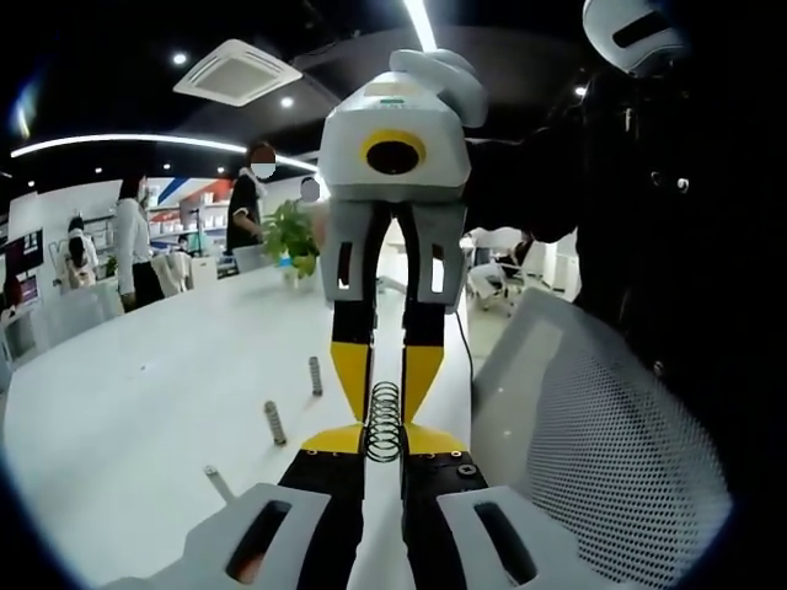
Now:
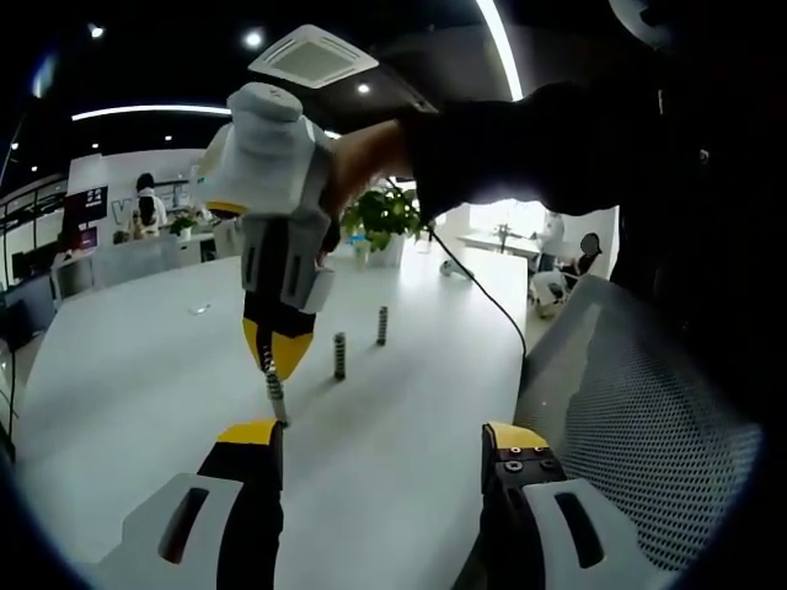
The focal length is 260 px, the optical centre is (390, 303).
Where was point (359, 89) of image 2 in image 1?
[283, 103]
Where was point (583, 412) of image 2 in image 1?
[545, 444]
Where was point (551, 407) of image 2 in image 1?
[514, 436]
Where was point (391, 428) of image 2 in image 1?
hidden
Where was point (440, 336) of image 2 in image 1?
[380, 370]
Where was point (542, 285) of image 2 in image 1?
[480, 279]
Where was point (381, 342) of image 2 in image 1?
[318, 393]
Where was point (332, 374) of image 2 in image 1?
[272, 442]
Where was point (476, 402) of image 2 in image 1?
hidden
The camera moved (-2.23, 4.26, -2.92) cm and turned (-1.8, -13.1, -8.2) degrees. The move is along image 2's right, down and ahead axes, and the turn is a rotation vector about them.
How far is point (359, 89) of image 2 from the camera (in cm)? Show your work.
Same point in image 1: (283, 103)
Lens distortion: too large to triangulate
Depth by eye ≈ 294.5 cm
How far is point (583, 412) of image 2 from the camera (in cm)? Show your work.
Same point in image 1: (545, 444)
Lens distortion: too large to triangulate
Depth by eye ≈ 18.0 cm
